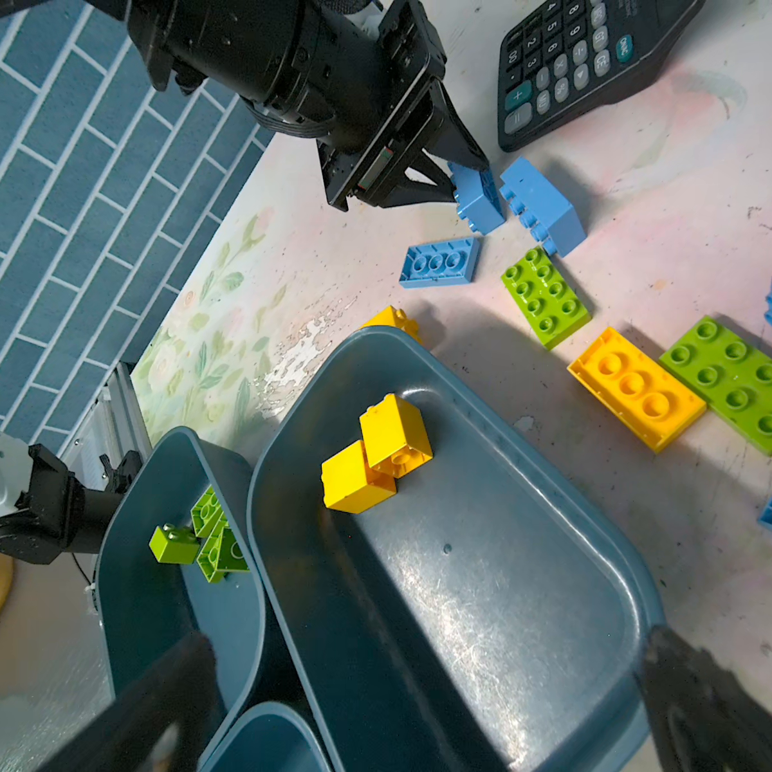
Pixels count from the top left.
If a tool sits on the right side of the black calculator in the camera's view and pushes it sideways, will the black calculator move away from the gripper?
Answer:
no
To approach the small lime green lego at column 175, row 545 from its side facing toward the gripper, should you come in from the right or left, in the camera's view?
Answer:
right
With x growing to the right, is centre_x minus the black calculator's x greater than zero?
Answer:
no
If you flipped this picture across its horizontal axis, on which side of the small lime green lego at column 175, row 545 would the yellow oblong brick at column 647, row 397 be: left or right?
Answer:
right
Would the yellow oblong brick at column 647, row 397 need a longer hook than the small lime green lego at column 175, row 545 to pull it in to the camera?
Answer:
no
